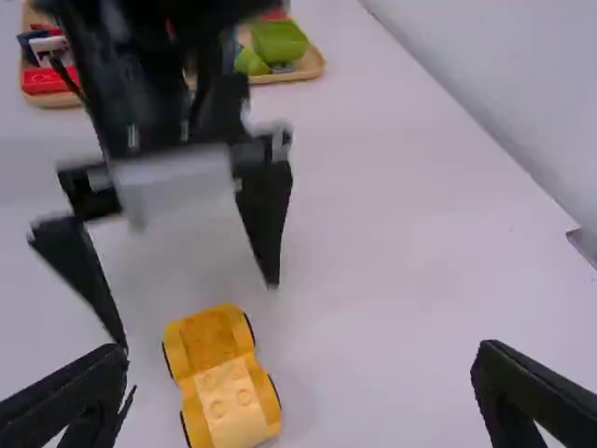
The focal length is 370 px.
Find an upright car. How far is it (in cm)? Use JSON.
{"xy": [210, 337], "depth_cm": 24.9}
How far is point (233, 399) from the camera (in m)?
0.215
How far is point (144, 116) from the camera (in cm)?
18.6
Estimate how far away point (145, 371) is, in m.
0.255
